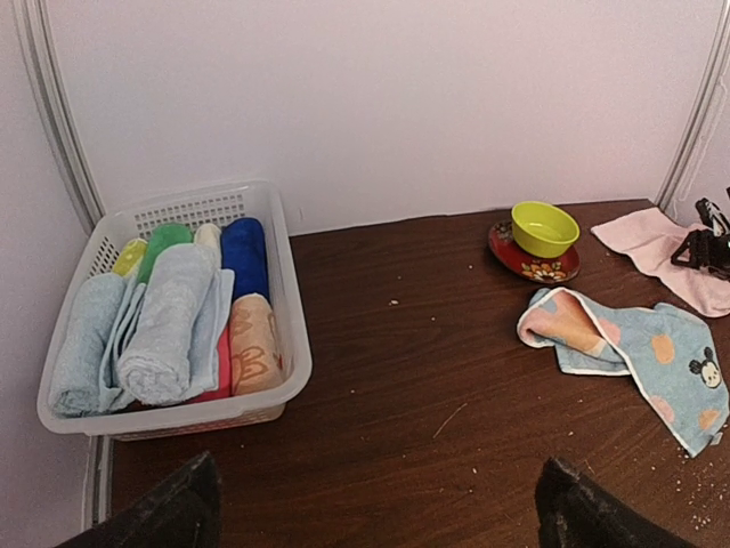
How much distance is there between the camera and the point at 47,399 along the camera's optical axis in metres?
0.245

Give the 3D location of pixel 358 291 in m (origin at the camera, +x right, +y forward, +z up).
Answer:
(-0.022, 0.510, -0.008)

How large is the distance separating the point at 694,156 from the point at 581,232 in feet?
1.417

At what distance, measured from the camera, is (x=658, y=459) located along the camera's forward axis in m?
0.330

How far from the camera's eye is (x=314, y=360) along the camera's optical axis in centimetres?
42.8

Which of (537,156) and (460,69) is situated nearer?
(460,69)

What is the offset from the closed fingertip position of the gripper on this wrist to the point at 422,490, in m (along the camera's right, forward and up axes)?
(0.043, 0.231, -0.138)

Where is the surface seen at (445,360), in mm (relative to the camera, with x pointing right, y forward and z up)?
(81, 435, -86)

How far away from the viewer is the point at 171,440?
1.117 feet

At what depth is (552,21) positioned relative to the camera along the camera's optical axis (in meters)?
0.448

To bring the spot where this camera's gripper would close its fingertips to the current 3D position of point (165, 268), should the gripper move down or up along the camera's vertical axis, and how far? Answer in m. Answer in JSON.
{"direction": "up", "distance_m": 0.070}

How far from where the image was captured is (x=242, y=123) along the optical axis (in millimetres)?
458

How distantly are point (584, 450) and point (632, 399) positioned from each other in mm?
110

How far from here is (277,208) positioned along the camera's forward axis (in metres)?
0.465

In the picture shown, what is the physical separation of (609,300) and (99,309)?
66.4cm

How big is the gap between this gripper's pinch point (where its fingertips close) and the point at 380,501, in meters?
0.264

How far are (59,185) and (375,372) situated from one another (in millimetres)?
473

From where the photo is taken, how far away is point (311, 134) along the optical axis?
19.57 inches

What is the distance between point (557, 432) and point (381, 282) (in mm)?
296

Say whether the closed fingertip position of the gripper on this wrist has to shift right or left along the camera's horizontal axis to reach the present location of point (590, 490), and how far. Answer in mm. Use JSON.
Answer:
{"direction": "right", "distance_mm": 48}

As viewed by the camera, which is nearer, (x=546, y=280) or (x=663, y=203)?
(x=546, y=280)

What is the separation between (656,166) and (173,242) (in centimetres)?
99.2

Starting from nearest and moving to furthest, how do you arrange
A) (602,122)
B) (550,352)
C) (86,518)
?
(86,518)
(550,352)
(602,122)

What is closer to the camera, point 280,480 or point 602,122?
point 280,480

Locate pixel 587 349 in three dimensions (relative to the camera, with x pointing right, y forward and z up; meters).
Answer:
(0.266, 0.426, -0.080)

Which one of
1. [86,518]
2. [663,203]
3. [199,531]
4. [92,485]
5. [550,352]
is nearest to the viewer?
[199,531]

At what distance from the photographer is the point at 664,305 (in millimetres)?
489
